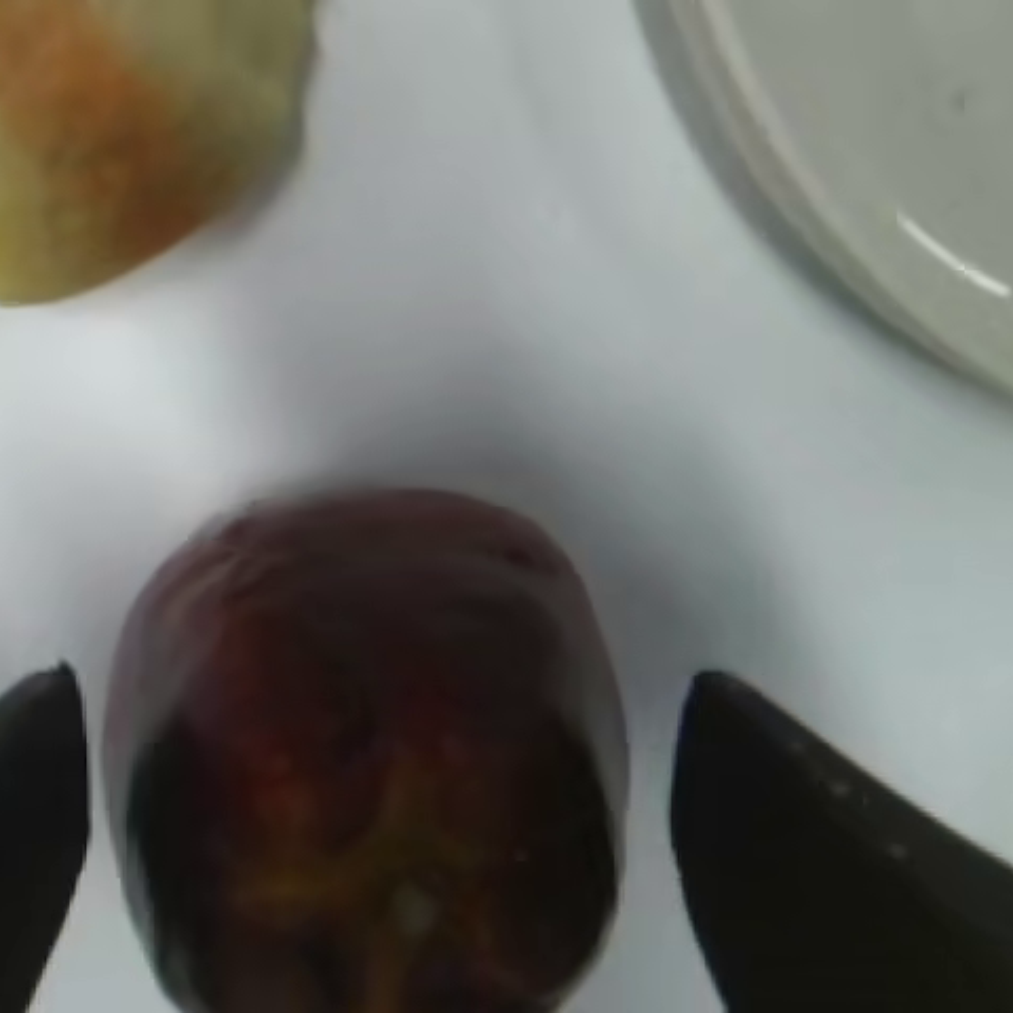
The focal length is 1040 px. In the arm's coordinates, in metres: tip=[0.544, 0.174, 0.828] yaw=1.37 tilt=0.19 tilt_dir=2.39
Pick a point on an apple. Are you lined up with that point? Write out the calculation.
Apple: at (366, 741)
Spot straight below the gripper: (376, 745)
Gap right in the picture ≈ -0.004 m
Gap up in the picture ≈ 0.014 m
Picture right, in the arm's axes = (cos(yaw), sin(yaw)) = (cos(1.37), sin(1.37)) = (0.199, 0.980)
Picture up, in the arm's axes = (-sin(yaw), cos(yaw)) = (-0.980, 0.199)
Move = gap right × picture right + gap up × picture up = -0.004 × (0.199, 0.980) + 0.014 × (-0.980, 0.199) = (-0.015, -0.001) m
Goal = tip + move = (0.544, 0.174) + (-0.015, -0.001) = (0.529, 0.173) m
Length of the move = √((-0.015)² + (-0.001)²) = 0.015 m
Lined up (within 0.02 m)? 0.015 < 0.02, so yes
